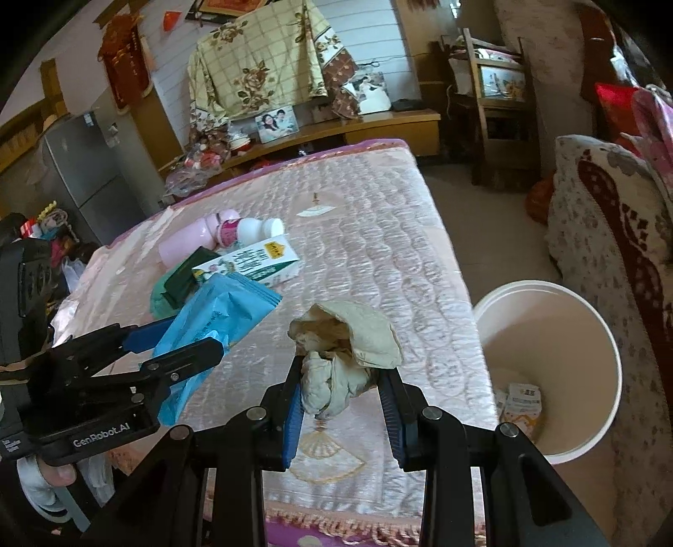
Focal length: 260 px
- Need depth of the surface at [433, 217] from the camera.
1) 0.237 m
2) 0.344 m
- 2
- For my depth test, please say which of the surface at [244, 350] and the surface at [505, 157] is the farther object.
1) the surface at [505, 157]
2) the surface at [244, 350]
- 1
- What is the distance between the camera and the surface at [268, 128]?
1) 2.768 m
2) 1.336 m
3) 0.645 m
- 2
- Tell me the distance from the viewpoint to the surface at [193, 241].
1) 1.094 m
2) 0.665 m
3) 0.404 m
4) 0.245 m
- 3
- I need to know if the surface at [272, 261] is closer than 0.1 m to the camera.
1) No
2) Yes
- 1
